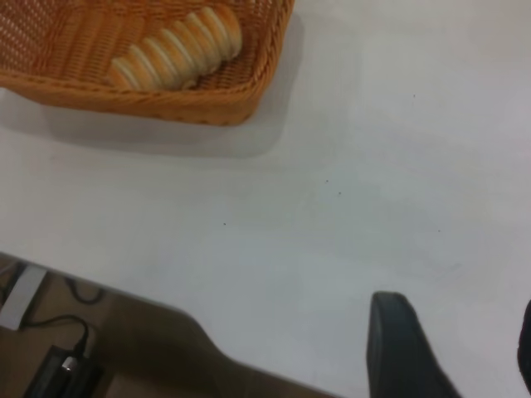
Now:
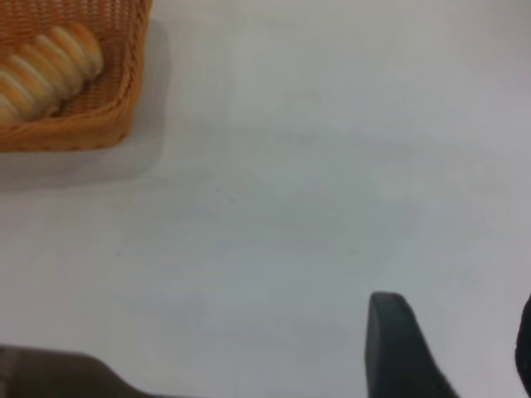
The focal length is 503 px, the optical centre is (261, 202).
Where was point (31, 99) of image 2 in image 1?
[173, 71]
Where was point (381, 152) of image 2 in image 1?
[505, 173]
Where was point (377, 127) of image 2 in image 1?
[505, 146]
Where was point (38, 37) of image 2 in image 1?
[189, 15]
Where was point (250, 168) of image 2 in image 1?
[364, 167]
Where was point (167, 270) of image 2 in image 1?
[267, 250]
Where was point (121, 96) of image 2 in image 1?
[256, 78]
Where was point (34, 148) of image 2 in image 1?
[168, 117]
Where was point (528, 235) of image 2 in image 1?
out of view
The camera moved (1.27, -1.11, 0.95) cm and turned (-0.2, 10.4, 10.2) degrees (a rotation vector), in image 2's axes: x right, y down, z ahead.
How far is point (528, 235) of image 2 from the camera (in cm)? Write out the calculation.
In image 1: out of view, so can't triangulate
Depth ≈ 45.8 cm
